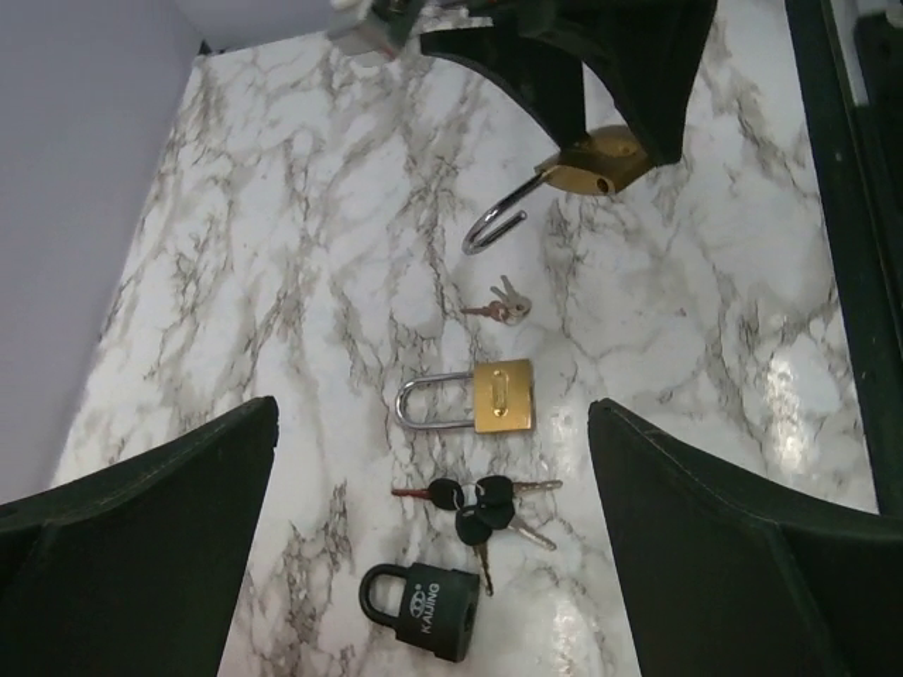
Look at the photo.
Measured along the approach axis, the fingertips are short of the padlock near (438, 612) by 1.9 cm.
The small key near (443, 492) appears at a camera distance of 41.6 cm.
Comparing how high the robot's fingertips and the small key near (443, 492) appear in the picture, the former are higher.
